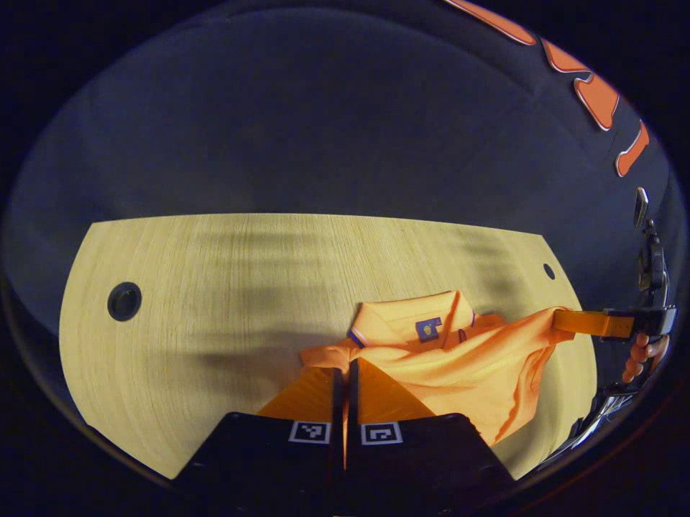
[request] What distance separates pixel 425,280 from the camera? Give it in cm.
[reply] 31.2
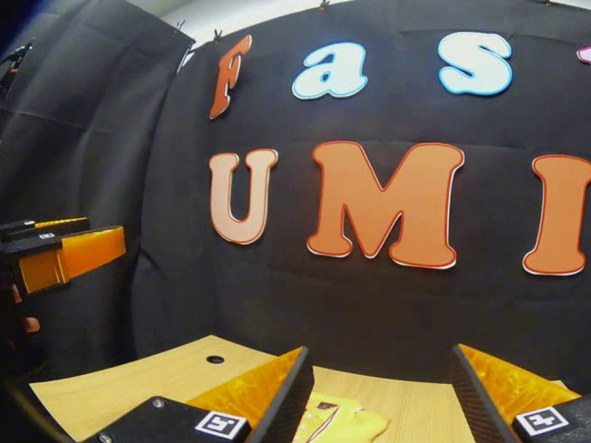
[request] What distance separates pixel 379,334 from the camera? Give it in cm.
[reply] 64.8
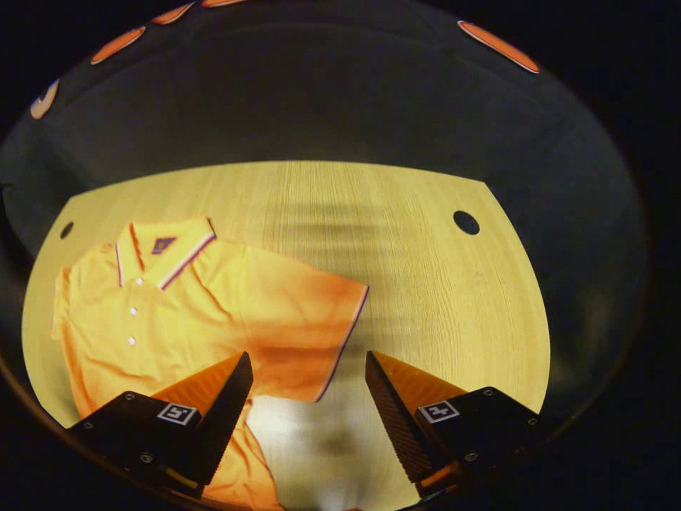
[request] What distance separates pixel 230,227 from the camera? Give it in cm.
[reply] 28.1
